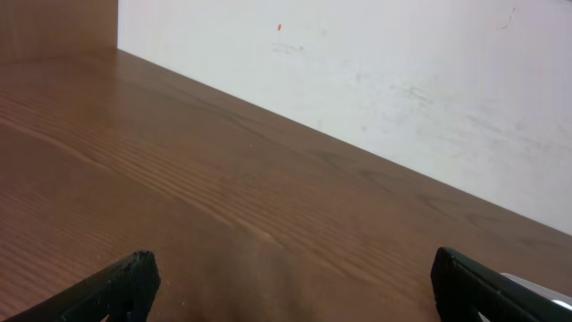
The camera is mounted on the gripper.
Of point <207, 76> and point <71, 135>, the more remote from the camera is point <207, 76>.
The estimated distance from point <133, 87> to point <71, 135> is 19.7 centimeters.
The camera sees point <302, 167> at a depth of 48.5 centimeters.
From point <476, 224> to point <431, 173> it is 14.0 centimeters.
